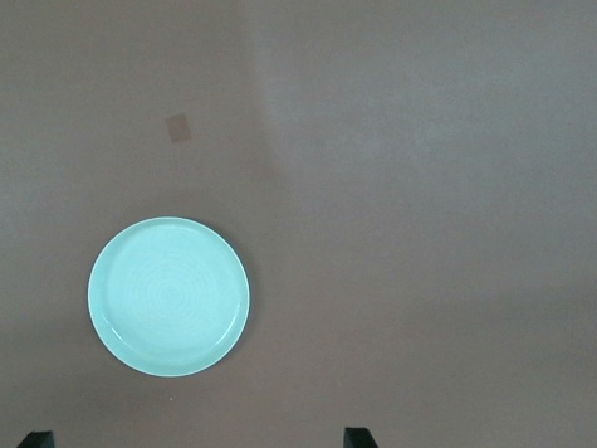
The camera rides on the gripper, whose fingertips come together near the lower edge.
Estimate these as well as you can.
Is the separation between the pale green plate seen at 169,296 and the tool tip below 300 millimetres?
No
